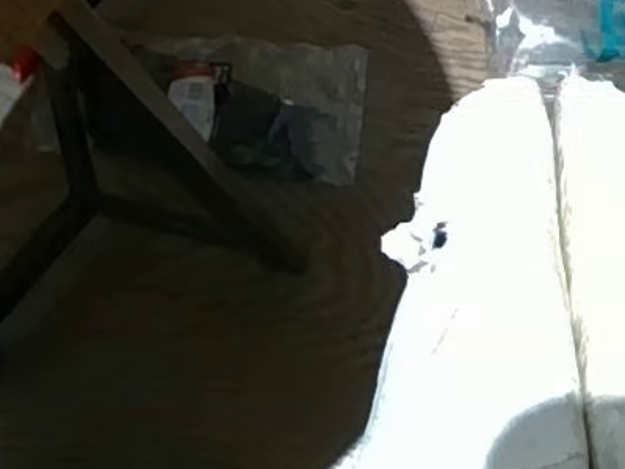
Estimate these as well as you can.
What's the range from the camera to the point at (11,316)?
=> The point at (11,316) sits about 71.4 centimetres away.
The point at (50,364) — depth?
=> Depth: 70.3 centimetres.
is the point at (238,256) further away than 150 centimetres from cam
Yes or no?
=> No
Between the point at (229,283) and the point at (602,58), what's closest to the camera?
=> That would be the point at (602,58).
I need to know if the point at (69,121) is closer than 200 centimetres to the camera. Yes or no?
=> Yes
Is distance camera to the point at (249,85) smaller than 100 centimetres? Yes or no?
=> Yes
